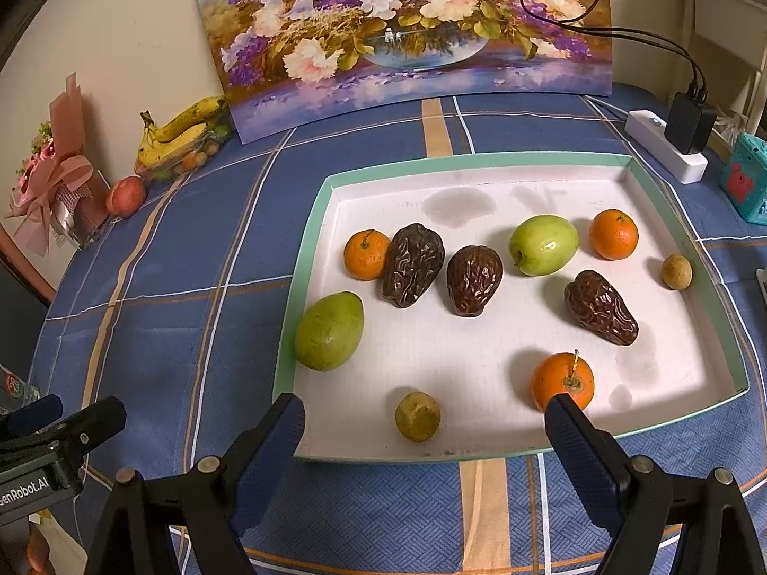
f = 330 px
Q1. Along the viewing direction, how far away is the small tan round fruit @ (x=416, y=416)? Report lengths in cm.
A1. That's 16.1 centimetres.

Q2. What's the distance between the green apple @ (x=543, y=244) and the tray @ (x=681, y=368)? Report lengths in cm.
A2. Straight line: 13.0 centimetres.

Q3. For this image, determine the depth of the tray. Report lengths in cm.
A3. Around 16.4 centimetres.

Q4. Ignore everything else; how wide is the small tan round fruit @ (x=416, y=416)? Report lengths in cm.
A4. Maybe 2.4 centimetres.

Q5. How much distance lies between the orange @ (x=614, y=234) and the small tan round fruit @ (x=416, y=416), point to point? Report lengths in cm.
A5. About 17.6 centimetres apart.

